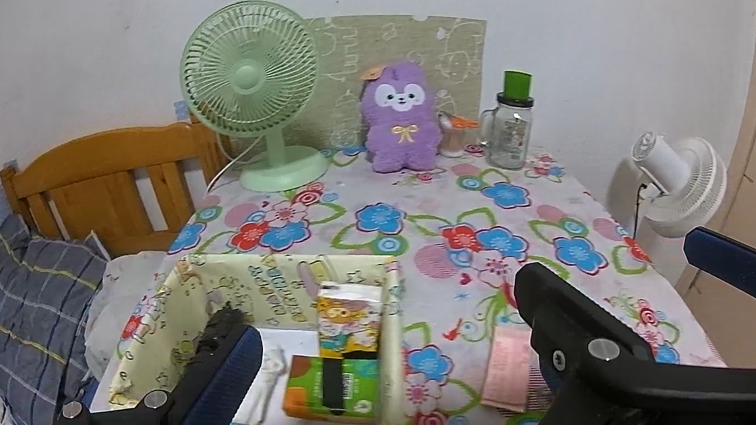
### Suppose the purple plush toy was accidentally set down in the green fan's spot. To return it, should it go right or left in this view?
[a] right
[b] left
a

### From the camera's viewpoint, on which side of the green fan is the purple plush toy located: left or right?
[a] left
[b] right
b

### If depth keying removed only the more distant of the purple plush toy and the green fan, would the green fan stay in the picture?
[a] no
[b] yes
b

